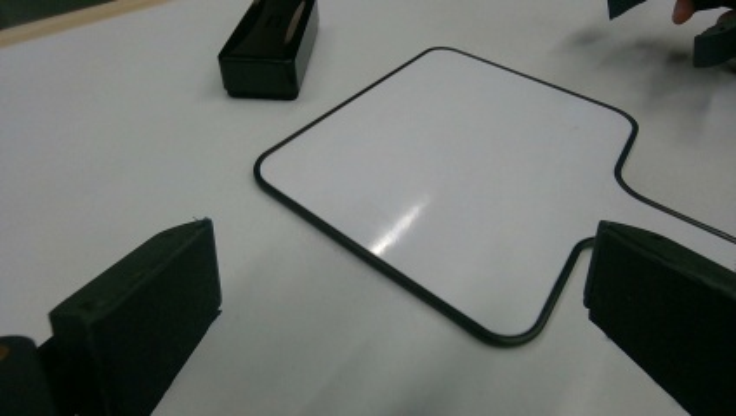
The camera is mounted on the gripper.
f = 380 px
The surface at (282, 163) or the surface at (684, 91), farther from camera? surface at (684, 91)
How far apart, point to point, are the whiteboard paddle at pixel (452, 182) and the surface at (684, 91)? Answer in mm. 228
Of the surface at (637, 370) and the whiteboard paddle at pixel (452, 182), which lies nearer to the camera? surface at (637, 370)
